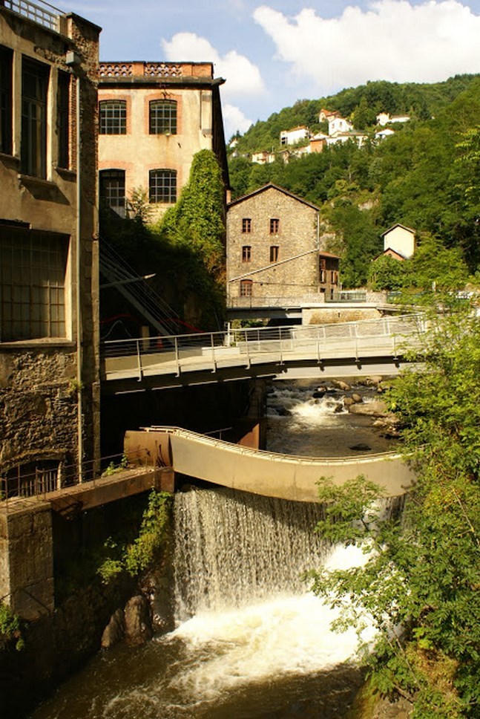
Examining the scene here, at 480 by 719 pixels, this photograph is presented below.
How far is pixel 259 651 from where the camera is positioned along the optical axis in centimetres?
1395

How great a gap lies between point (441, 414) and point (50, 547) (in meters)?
9.85

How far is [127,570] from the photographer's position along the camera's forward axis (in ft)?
46.9

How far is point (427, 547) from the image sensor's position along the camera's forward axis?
9.31 metres

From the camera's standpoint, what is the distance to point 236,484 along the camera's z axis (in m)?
15.4

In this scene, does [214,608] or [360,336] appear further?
[360,336]

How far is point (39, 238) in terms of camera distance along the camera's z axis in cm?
1405

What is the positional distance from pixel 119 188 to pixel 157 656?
918 inches

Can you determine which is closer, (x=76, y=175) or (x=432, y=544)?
(x=432, y=544)

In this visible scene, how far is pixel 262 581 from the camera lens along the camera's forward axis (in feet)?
52.5

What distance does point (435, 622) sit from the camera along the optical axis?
26.8 ft

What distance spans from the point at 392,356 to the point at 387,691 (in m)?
11.2

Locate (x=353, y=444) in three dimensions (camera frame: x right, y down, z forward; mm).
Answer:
(5020, 3757, 26172)

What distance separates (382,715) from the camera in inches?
396

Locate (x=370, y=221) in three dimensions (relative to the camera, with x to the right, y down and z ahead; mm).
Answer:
(17170, -18097, 77812)

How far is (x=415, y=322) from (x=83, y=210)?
34.1ft

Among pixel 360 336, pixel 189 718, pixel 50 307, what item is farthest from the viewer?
pixel 360 336

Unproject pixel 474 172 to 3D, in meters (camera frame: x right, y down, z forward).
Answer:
(16.12, -12.83, 40.69)

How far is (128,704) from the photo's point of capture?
1204cm

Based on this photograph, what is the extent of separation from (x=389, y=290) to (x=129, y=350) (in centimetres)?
3728

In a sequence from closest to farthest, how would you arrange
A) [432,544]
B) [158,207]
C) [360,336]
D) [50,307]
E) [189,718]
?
[432,544] → [189,718] → [50,307] → [360,336] → [158,207]

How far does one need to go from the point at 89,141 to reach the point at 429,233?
119 feet

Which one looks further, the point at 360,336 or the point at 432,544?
the point at 360,336
